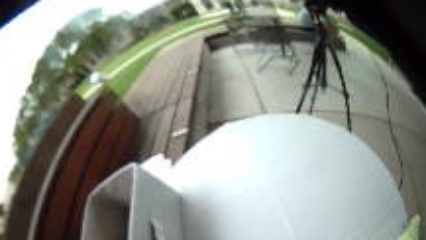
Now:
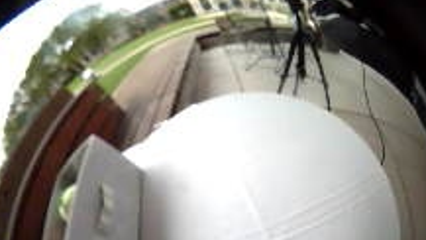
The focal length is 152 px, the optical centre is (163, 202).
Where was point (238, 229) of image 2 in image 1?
out of view
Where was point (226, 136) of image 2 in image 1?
[268, 165]
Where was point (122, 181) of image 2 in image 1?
[167, 214]
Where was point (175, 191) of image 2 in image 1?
[221, 222]
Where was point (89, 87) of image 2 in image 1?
[102, 95]
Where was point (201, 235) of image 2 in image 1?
out of view
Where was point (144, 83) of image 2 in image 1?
[156, 88]
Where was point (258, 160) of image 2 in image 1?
[299, 193]
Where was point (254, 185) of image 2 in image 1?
[296, 220]
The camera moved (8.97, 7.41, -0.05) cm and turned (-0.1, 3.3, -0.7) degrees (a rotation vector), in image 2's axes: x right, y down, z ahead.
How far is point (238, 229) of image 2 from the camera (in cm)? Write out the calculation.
Same point in image 1: out of view, so can't triangulate
Depth ≈ 26.2 cm
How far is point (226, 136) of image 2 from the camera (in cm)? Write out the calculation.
Same point in image 1: (268, 165)
Lens distortion: too large to triangulate
Depth ≈ 35.1 cm
